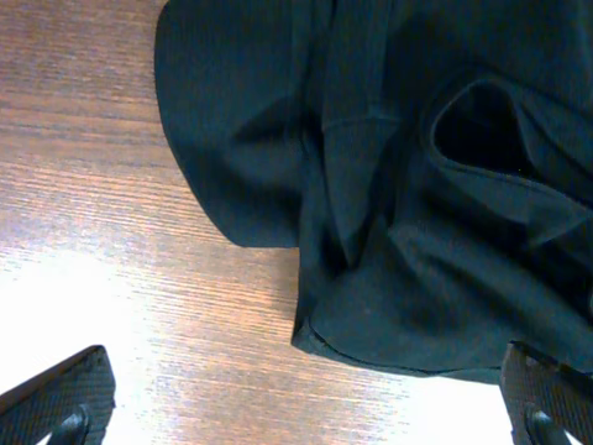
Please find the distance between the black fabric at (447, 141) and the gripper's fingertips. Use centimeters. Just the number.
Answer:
9.3
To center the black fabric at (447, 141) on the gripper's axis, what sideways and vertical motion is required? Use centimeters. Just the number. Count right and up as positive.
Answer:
[5.0, 3.5]
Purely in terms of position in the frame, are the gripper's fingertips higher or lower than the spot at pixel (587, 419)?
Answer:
higher
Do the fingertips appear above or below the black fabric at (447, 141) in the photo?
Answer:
below
